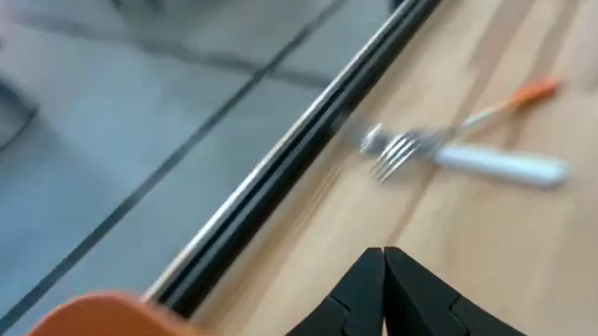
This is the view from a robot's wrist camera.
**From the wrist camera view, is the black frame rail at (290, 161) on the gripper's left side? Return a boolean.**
True

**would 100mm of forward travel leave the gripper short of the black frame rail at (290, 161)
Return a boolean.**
True

